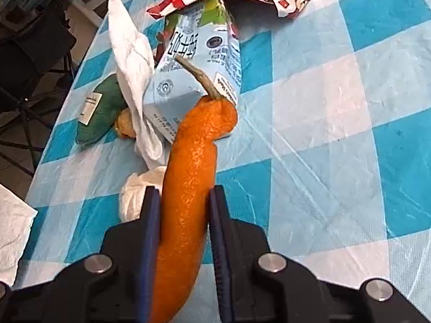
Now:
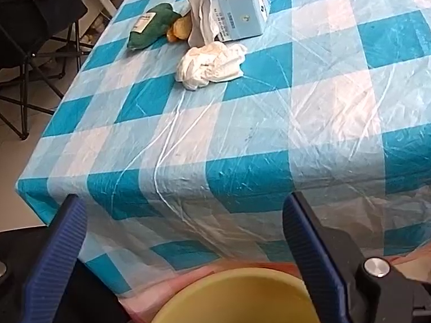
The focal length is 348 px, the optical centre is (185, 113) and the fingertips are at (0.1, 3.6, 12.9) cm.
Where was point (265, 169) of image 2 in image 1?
out of view
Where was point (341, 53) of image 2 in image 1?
[345, 196]
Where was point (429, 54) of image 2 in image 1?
out of view
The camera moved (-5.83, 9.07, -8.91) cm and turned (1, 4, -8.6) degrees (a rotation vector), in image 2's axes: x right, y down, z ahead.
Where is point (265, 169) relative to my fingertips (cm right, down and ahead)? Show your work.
In image 1: out of view, so can't triangulate
Depth by eye ≈ 20.0 cm
Right of the camera = (x − centre x) × depth ÷ focal length = (265 − 185) × 20.0 ÷ 348 = 4.6 cm
Down from the camera = (y − centre y) × depth ÷ focal length = (169 − 113) × 20.0 ÷ 348 = 3.2 cm
From the fingertips = (right, down, depth) − fingertips = (4.6, 3.2, 20.0) − (0.1, 3.6, 12.9) = (4.5, -0.4, 7.1) cm
Between the fingers? no
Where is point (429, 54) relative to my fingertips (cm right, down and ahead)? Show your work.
In image 1: out of view, so can't triangulate
Depth by eye ≈ 18.3 cm
Right of the camera ≈ 15.9 cm
Down from the camera ≈ -3.8 cm
From the fingertips = (right, down, depth) − fingertips = (15.9, -3.8, 18.3) − (0.1, 3.6, 12.9) = (15.8, -7.4, 5.4) cm
Between the fingers? no
